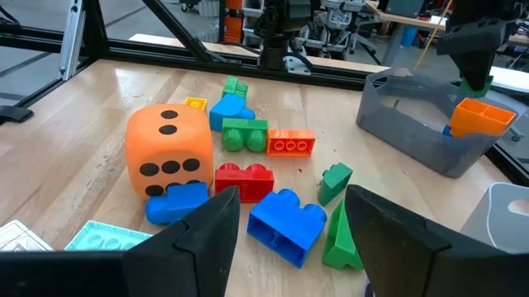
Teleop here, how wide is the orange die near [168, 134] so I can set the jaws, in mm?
78 mm, roughly.

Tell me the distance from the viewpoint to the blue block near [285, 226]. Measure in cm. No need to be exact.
Maybe 25 cm.

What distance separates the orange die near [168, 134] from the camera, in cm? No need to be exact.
It's roughly 25 cm from the lens.

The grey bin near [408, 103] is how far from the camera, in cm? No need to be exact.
Estimated at 54 cm.

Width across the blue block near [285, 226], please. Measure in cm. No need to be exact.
Close to 6 cm.

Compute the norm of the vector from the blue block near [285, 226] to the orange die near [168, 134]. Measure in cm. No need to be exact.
Approximately 14 cm.

